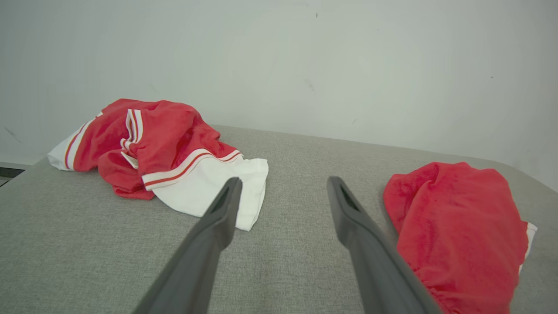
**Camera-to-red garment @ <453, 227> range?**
0.193 m.

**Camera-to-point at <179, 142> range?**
0.265 m.

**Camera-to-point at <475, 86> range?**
0.631 m.

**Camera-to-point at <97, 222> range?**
0.207 m.

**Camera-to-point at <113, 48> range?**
0.525 m.

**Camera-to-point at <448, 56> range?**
0.583 m.

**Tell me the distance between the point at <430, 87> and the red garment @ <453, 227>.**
0.597 m.

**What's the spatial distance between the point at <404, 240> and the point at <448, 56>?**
0.661 m.

